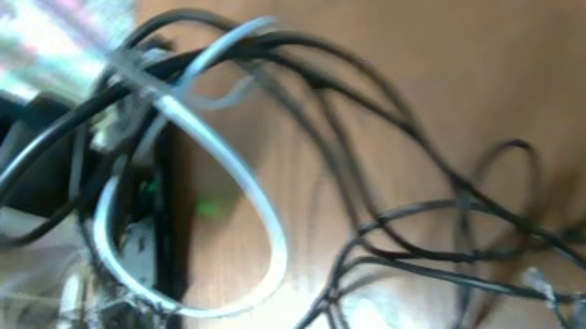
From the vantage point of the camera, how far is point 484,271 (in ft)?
1.00

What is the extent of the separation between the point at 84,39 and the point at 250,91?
704 millimetres

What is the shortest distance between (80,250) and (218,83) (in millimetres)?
204

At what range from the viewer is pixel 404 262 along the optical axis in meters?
0.34

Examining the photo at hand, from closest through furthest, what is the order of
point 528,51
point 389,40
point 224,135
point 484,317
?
1. point 484,317
2. point 528,51
3. point 389,40
4. point 224,135

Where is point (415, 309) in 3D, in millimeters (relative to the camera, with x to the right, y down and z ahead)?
(81, 96, 320)

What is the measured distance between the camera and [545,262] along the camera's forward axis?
0.937 ft

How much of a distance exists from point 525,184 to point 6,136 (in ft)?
1.17

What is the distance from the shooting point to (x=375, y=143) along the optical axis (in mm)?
386

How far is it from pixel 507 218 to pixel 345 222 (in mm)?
120

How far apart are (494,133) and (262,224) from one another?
19.9 centimetres

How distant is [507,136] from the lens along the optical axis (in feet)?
1.08

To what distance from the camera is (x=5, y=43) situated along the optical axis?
1041mm

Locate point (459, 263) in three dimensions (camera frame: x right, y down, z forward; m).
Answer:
(0.110, 0.065, 0.315)

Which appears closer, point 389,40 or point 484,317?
point 484,317

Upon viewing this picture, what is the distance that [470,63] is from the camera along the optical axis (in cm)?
36.6

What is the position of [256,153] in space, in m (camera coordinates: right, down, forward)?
(-0.031, -0.010, 0.453)

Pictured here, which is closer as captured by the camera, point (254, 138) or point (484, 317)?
point (484, 317)

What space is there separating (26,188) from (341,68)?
261 mm

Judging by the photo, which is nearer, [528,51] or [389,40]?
[528,51]

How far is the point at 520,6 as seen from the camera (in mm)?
361

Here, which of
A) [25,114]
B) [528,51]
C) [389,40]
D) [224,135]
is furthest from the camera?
[224,135]

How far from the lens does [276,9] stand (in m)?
0.52
